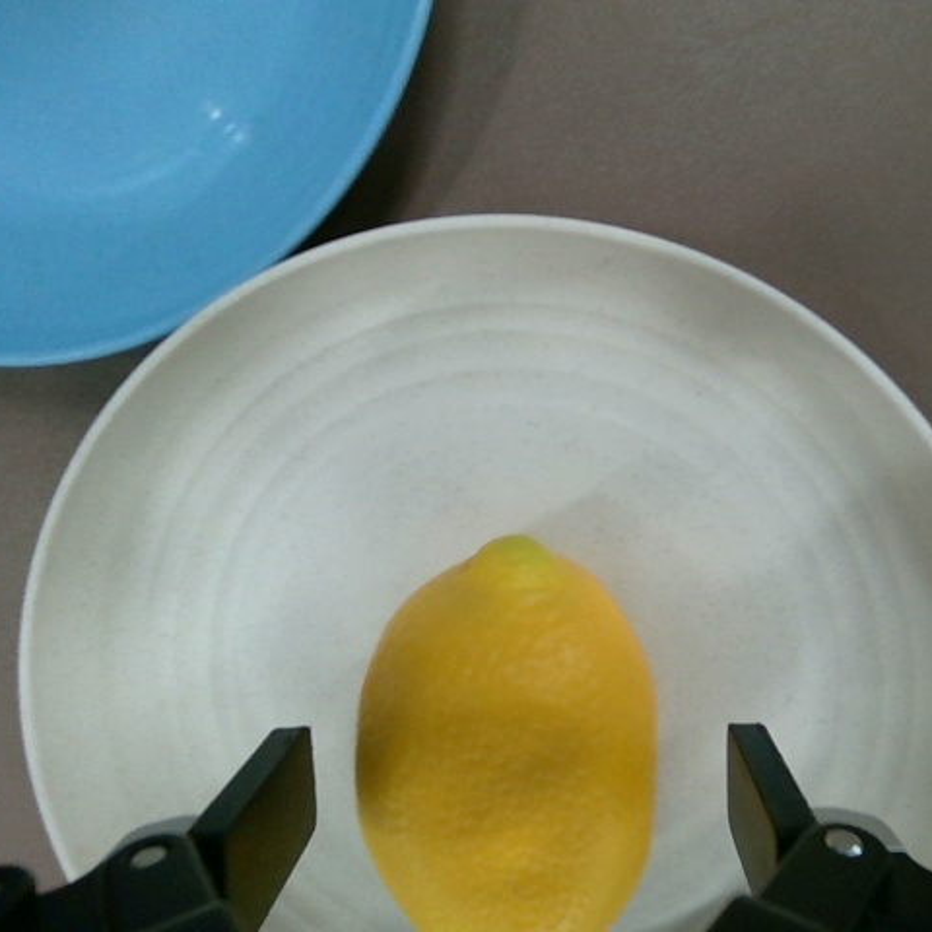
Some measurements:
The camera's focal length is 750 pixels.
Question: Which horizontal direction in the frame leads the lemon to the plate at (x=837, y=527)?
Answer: right

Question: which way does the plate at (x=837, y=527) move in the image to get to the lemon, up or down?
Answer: down

